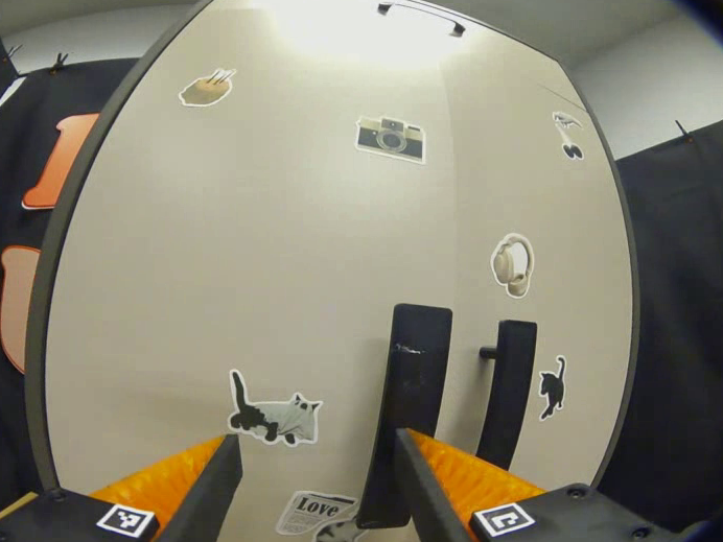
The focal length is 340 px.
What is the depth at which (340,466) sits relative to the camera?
0.163 meters

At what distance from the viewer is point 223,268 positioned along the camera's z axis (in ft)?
0.581

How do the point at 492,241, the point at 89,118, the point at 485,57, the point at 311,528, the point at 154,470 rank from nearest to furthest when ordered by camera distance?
1. the point at 154,470
2. the point at 311,528
3. the point at 492,241
4. the point at 485,57
5. the point at 89,118

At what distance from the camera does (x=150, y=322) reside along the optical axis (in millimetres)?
159

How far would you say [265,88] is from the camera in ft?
0.722

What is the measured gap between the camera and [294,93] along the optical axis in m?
0.224

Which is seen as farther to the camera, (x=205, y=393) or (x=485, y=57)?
(x=485, y=57)

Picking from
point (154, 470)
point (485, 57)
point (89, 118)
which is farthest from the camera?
point (89, 118)

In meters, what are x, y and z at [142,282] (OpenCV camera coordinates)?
(-0.125, 0.006, 0.163)

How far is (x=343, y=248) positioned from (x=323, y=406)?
105 mm

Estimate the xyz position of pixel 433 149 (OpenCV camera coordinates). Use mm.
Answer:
(56, -104, 236)

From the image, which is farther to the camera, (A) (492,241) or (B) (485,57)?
(B) (485,57)

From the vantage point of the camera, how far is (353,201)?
20.8cm

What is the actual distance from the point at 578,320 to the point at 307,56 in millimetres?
343

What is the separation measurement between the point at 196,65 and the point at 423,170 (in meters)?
0.222

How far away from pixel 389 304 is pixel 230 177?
0.134 meters

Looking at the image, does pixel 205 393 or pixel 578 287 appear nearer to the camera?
pixel 205 393

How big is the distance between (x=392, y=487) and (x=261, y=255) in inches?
6.19

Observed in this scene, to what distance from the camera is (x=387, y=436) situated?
134mm

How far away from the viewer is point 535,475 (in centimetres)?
19.1

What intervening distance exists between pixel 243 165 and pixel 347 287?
4.39 inches

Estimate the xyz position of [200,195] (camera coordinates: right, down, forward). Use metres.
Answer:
(-0.098, -0.054, 0.185)

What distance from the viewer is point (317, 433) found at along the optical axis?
16.5 centimetres
